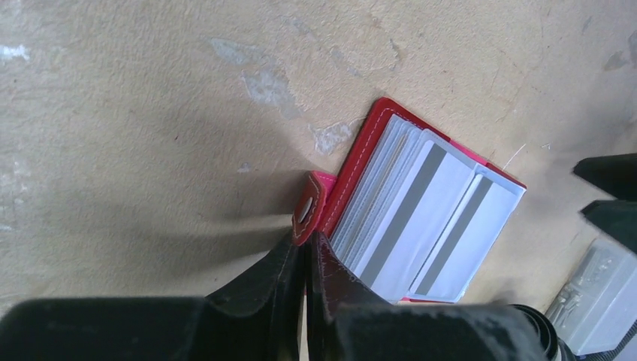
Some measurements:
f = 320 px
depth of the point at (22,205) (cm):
9.6
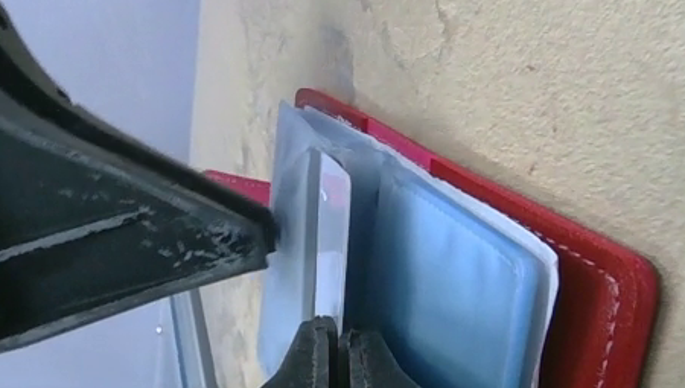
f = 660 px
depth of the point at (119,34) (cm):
48.4
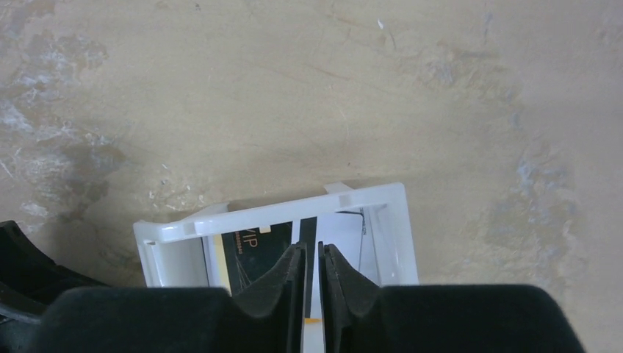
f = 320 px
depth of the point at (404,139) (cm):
26.2
